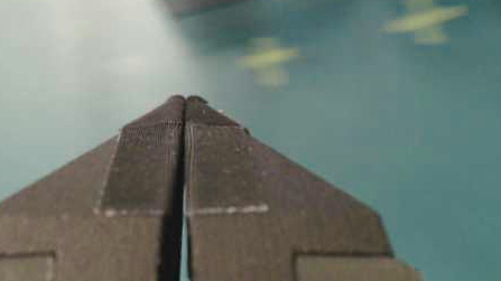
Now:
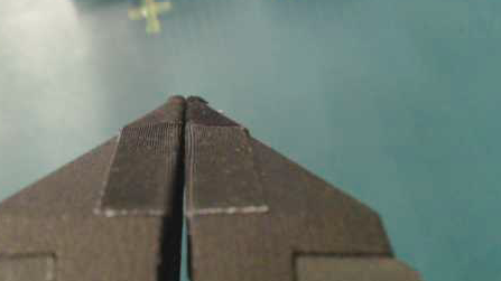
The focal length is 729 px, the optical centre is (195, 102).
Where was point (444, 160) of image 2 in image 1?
out of view
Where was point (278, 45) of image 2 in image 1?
[418, 106]
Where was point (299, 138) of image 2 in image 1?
[445, 220]
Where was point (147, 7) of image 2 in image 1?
[267, 55]
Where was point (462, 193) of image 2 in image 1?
out of view
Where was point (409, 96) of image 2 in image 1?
out of view
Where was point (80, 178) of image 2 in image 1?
on the gripper
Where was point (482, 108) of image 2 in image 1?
out of view
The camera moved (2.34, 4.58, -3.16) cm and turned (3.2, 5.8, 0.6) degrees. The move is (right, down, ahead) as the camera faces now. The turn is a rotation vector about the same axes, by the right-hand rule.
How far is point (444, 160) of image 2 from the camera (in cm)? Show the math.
Match in image 1: out of view, so can't triangulate
Estimated depth: about 30.8 cm
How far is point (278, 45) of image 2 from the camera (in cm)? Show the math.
Match in image 1: (418, 106)
Lens distortion: small
With the camera's turn undone = (418, 106) rotated by (-3.2, -5.8, -0.6) degrees = (340, 144)
Shift in y = 144 - 45 = 99 px
Pixels from centre = 144 - 102 = 42 px
Depth = (focal length * move down - pixels from centre * move ahead) / shift = (729 * 4.58 - 42 * (-3.16)) / 99 = (3338.82 - (-132.72)) / 99 = 3471.54 / 99 = 35.1 cm
